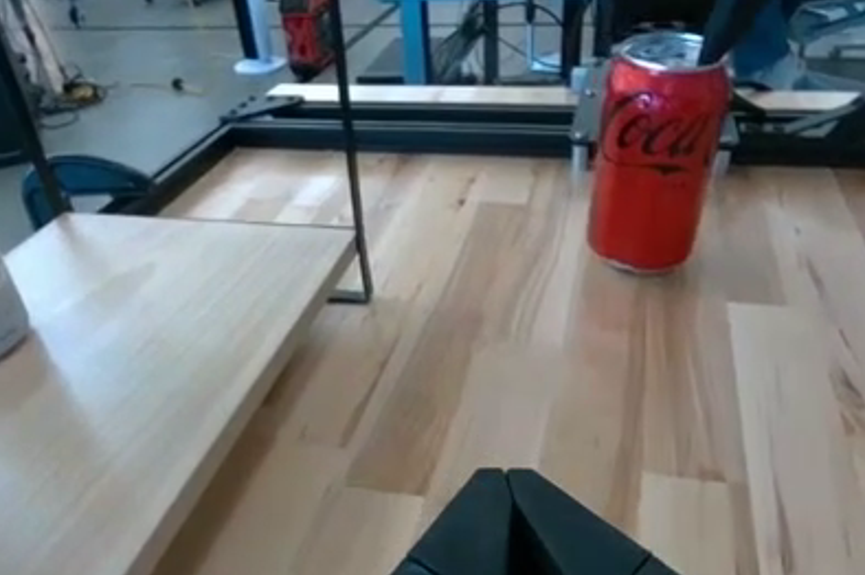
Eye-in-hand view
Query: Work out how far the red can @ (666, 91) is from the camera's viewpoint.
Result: About 35.9 centimeters.
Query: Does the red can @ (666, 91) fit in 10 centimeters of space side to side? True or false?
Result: True.
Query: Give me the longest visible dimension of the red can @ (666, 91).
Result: About 13.0 centimeters.
